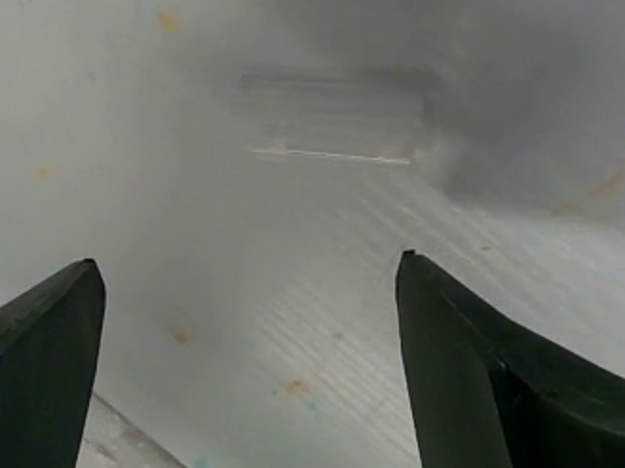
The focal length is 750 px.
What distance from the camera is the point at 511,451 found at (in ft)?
0.264

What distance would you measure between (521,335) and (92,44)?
131 mm

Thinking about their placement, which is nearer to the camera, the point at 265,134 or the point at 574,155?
the point at 574,155

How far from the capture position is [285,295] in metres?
0.200

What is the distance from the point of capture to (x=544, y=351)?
0.097 metres

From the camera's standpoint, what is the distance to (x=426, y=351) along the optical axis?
0.406 feet

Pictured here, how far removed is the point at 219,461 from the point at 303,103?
13.5cm

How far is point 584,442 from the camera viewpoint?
6.3 cm

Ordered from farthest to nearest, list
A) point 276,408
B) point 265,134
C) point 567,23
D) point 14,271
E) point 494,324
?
1. point 14,271
2. point 276,408
3. point 265,134
4. point 567,23
5. point 494,324

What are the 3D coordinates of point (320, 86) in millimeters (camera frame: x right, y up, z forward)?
(2, 32, 163)

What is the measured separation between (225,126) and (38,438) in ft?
0.300

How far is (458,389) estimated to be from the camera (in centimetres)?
10.2

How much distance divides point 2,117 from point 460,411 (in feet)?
0.535

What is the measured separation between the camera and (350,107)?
16.3cm

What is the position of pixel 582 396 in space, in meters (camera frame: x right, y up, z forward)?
(0.028, -0.017, 0.081)

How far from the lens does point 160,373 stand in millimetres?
240

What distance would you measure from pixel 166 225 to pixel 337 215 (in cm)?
5.2

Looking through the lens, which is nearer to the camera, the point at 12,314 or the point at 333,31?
the point at 12,314

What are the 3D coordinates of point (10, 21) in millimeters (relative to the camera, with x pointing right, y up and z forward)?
(-80, 56, 190)

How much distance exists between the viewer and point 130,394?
0.252 meters

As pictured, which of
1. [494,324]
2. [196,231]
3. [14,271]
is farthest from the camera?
[14,271]

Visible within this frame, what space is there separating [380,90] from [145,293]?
4.05 inches

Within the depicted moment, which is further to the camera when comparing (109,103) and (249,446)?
(249,446)
